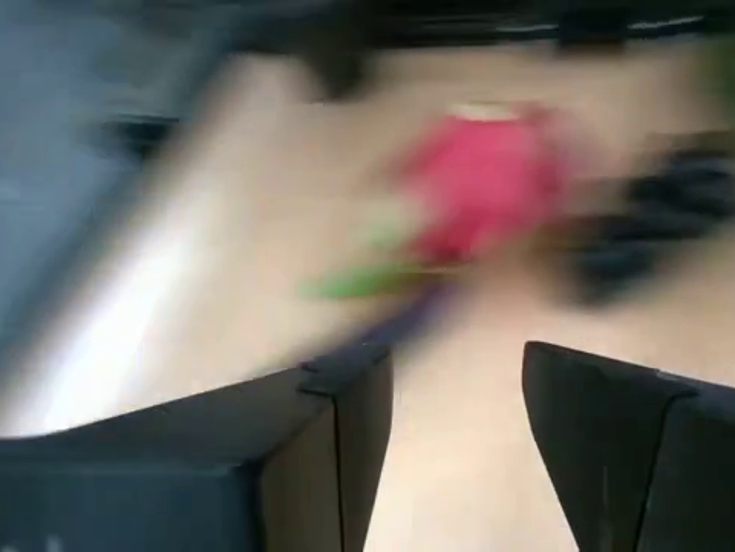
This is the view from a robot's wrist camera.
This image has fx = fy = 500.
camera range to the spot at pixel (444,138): 28.8 cm
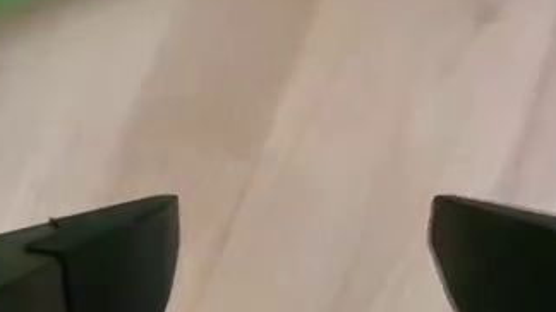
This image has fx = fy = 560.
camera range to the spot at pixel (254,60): 21.3 cm
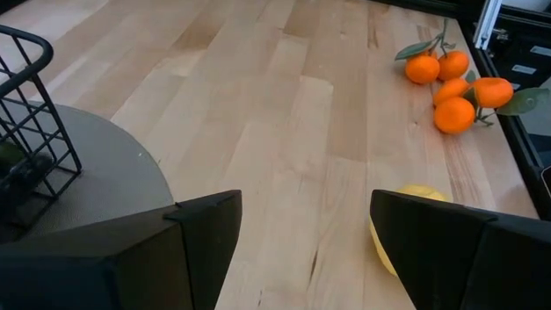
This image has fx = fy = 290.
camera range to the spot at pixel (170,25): 49.6 cm
